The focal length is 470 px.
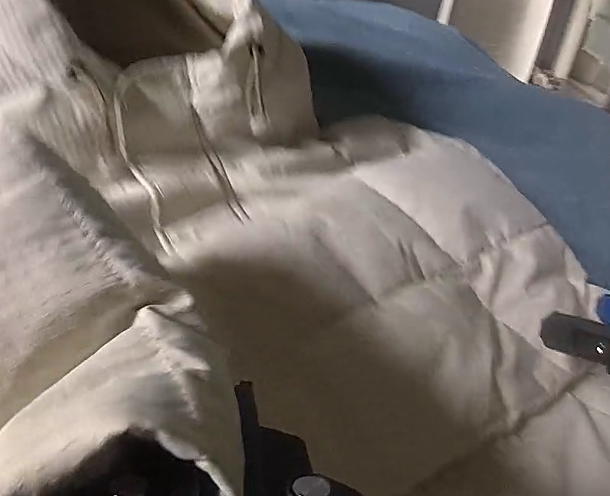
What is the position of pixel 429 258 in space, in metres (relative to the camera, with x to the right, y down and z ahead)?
(0.076, 0.006, 0.283)

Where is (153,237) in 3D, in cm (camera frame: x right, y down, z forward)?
(-9.1, -0.7, 27.6)

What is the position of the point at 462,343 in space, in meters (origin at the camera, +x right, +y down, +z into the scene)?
(0.084, 0.048, 0.236)

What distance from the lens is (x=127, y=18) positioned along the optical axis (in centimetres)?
33.9

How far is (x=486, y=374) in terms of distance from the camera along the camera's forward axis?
0.226m

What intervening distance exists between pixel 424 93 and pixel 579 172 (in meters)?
0.209

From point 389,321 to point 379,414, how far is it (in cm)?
5.5

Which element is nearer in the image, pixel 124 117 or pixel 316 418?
pixel 316 418

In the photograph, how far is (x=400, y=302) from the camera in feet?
0.812

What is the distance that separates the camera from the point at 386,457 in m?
0.181

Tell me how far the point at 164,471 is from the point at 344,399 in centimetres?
12.6

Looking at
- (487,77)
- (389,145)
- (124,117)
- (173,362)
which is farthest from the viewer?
(487,77)

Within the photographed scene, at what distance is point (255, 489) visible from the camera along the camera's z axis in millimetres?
77

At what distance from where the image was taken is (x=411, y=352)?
0.222 meters

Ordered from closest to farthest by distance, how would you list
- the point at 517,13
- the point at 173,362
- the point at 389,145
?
the point at 173,362 < the point at 389,145 < the point at 517,13

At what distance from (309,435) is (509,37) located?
247.5 cm

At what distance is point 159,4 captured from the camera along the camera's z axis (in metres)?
0.350

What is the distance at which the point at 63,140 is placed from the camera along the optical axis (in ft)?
0.892

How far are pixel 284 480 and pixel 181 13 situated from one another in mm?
373

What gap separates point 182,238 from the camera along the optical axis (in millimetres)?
282

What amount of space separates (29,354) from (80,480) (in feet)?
0.128

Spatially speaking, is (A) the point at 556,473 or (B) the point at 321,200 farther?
(B) the point at 321,200

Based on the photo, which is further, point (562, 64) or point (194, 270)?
point (562, 64)
